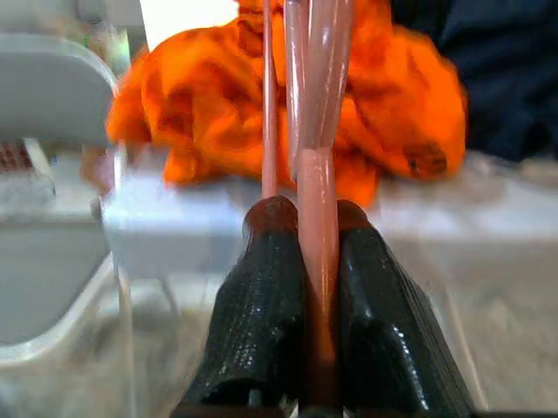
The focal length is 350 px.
Prompt: Guess how far the point at (538, 131) is from the lens. Give it in inches. Format: JSON
Response: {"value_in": 10.1}

Prompt: Distance from camera: which is greater, the point at (165, 349) or the point at (34, 367)? Format: JSON
Response: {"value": "point at (165, 349)"}

Prompt: The point at (342, 315) and the point at (133, 224): which of them is farther from the lens? Format: JSON
Response: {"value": "point at (133, 224)"}

Prompt: Judging from the image, how far is the point at (133, 224) from the point at (165, 349), in inches? Format: JSON
Response: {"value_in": 33.4}

Prompt: For the point at (325, 303) and the point at (183, 37), whose distance to the camera is larger? Format: JSON
Response: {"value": "point at (183, 37)"}

Prompt: The point at (538, 131) and the point at (34, 367): distance, in inches? Format: JSON
Response: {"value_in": 25.4}

Prompt: In three-dimensional space, how far apart are the point at (183, 37) and the point at (325, 303), in inches? Format: JSON
Response: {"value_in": 7.7}

